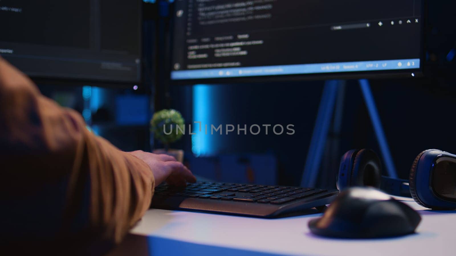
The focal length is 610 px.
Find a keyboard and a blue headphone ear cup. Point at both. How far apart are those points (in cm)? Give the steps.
Keyboard: pixel (241, 198), depth ≈ 84.2 cm
Blue headphone ear cup: pixel (414, 180), depth ≈ 87.3 cm
Gap in the image plane ≈ 24.8 cm
Depth gap = 87.3 − 84.2 = 3.1 cm
Total distance = √(gap in the image plane² + depth gap²) = √(24.8² + 3.1²) = 25.0 cm
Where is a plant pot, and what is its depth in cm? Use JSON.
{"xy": [171, 153], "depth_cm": 118.8}
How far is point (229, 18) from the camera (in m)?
1.199
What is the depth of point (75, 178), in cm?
64.0
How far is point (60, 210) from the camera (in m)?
0.630
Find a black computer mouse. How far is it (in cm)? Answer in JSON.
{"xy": [365, 216], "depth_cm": 69.5}
